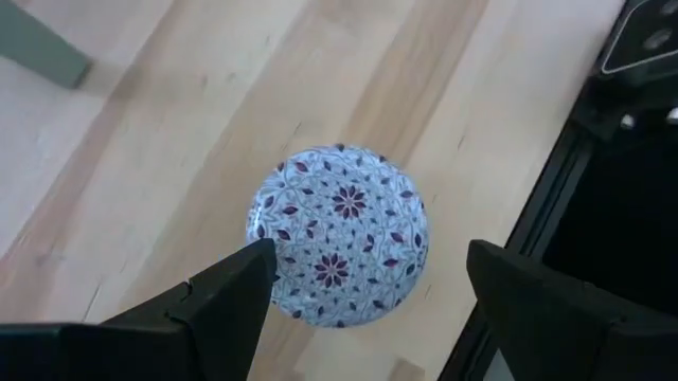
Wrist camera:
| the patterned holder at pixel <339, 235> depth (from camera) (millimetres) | 114 |
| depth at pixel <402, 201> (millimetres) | 119 |
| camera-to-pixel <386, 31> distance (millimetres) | 163 |
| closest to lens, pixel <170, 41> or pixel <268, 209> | pixel <268, 209> |
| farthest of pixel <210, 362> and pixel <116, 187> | pixel <116, 187> |
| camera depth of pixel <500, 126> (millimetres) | 174 |
